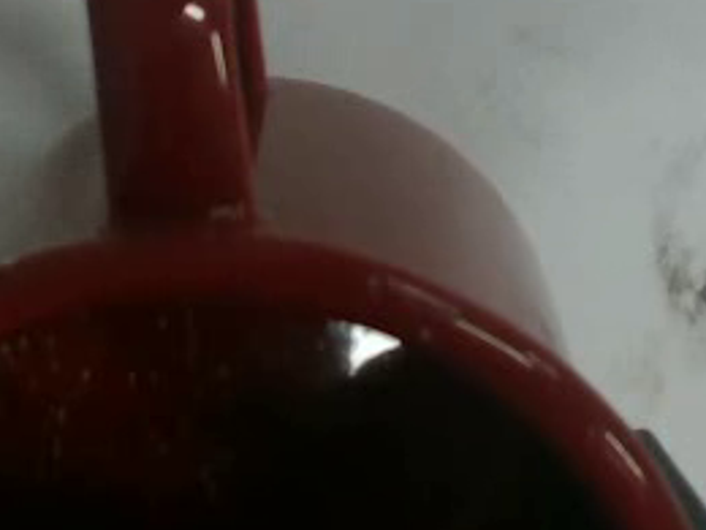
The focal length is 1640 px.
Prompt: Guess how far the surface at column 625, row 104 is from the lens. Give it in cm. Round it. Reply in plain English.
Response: The distance from the camera to the surface at column 625, row 104 is 27cm.

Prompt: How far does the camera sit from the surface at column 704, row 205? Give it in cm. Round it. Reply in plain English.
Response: From where the picture was taken, the surface at column 704, row 205 is about 27cm away.

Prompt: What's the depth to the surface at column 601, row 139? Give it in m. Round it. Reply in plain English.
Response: Measured from the camera, the surface at column 601, row 139 is 0.27m away.

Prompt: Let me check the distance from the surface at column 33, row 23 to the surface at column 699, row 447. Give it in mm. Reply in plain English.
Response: In the real scene, the surface at column 33, row 23 and the surface at column 699, row 447 are separated by 133mm, point to point.

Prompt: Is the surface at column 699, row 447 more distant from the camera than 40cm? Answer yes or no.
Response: no

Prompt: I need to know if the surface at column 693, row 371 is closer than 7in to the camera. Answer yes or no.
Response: no

